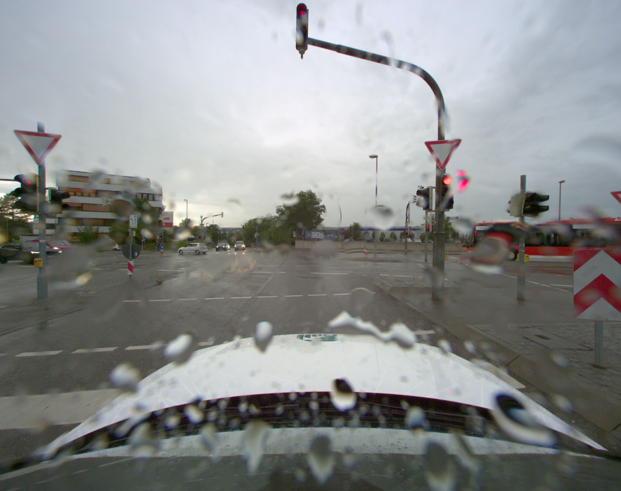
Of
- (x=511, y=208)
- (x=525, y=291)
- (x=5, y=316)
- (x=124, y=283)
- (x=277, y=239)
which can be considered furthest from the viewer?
(x=277, y=239)

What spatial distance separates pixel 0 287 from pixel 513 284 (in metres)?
15.7

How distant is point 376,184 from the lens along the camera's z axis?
19580mm

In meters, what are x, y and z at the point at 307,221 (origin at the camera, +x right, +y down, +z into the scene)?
(-0.54, -4.59, 49.28)

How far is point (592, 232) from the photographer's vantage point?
19.2 meters

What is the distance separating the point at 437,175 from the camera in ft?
20.6

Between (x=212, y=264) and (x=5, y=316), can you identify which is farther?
(x=212, y=264)

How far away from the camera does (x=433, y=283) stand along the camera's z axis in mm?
6380

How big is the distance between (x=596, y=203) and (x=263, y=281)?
35.2 ft

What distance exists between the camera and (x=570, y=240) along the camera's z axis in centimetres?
1935

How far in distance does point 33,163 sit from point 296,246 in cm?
4178

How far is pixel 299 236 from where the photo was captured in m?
49.1

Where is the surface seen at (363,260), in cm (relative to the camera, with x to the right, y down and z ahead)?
(410, 113, 1973)

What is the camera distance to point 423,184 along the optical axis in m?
6.37

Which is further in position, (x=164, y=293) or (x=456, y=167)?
(x=164, y=293)

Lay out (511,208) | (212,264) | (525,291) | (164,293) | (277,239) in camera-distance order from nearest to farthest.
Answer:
(525,291) < (511,208) < (164,293) < (212,264) < (277,239)

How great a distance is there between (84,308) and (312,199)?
44325mm

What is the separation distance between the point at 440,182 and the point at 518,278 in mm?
3725

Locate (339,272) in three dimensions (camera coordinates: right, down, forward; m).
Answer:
(1.35, 1.24, 11.98)

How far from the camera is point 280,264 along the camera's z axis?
16566 mm

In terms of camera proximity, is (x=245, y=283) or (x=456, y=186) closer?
(x=456, y=186)

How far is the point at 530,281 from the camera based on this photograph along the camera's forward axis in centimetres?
296

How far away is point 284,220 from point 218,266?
4305 centimetres
